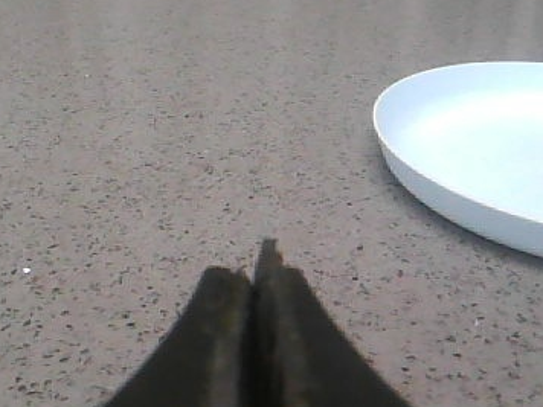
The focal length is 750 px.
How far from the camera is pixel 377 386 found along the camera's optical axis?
0.281 ft

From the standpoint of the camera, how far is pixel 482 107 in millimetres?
399

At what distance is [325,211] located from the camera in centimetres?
30.4

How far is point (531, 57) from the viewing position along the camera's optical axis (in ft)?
1.623

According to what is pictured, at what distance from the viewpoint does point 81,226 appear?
289 millimetres

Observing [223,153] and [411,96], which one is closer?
[223,153]

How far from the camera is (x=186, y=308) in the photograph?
4.11 inches

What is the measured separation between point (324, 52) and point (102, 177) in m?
0.216

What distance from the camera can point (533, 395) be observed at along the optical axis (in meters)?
0.218

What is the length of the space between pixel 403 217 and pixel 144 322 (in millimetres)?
117

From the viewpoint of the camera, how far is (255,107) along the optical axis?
402 millimetres

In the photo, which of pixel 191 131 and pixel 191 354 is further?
pixel 191 131

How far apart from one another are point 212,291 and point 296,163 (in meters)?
0.236

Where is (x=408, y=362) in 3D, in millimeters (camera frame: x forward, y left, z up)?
(228, -41, -47)

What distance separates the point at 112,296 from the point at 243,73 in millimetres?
229

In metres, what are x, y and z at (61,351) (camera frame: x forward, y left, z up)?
(0.227, 0.063, -0.044)

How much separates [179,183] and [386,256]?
0.097 meters

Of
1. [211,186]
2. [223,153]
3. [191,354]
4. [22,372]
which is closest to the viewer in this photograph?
[191,354]

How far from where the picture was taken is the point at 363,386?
0.085 meters

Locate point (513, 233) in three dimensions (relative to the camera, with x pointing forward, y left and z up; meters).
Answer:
(0.274, -0.087, -0.011)

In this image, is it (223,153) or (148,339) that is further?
(223,153)

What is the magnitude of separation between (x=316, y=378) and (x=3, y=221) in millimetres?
233

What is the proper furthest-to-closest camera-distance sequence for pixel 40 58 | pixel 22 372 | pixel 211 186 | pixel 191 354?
1. pixel 40 58
2. pixel 211 186
3. pixel 22 372
4. pixel 191 354
